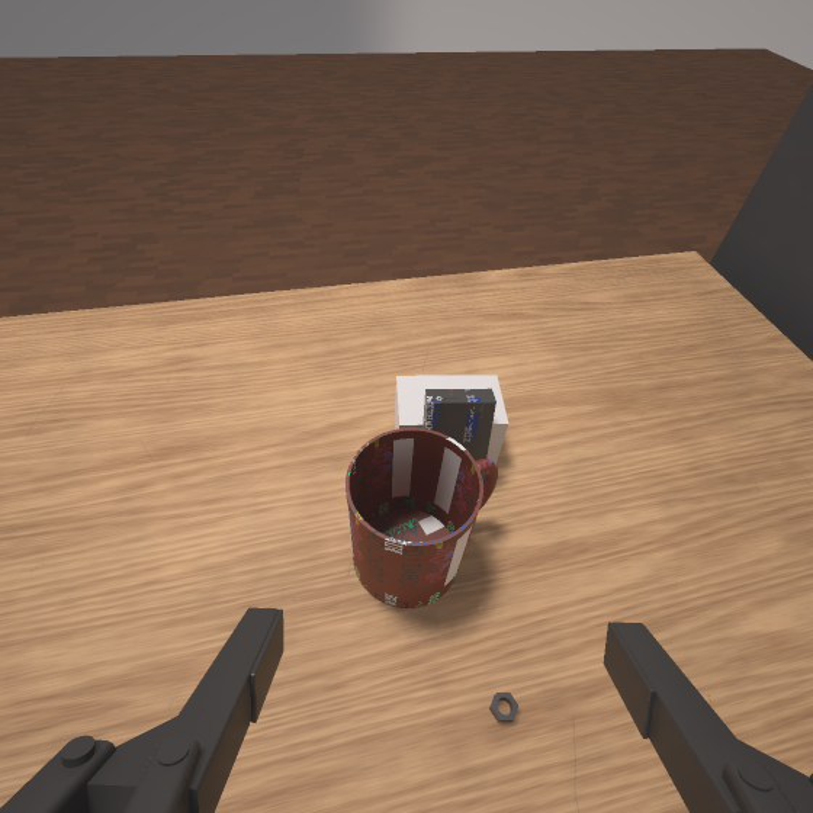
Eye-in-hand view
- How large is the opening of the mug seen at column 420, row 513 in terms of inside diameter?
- About 3 inches
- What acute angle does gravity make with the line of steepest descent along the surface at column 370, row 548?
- About 1°
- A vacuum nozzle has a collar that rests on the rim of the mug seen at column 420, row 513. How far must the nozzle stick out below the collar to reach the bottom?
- About 4 inches
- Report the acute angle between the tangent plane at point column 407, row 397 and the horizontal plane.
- About 0°
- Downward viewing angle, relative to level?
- About 49°
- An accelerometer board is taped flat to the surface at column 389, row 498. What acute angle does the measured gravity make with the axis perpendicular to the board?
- About 89°
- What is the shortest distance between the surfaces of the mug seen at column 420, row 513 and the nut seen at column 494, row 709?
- About 3 inches
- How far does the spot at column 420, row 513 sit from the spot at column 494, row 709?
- About 6 inches
